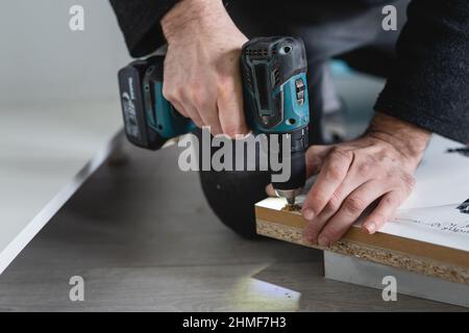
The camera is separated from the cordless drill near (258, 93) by 114.5 centimeters.
